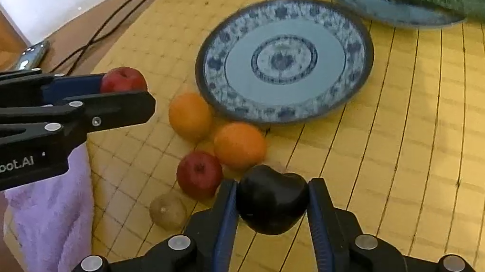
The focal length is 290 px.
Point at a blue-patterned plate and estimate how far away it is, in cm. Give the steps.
Position in the image: (286, 59)
Endpoints: (195, 69), (372, 51)
Apparent span = √((372 - 195)² + (69 - 51)²) = 178 px
Physical span ≈ 14.7 cm
Distance from the camera = focal length · physical span / apparent span = 290 · 14.7 / 178 = 23.9 cm
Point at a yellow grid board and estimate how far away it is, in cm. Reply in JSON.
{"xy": [437, 154], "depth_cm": 18.2}
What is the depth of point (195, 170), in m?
0.173
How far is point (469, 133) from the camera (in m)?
0.184
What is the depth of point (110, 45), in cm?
32.6
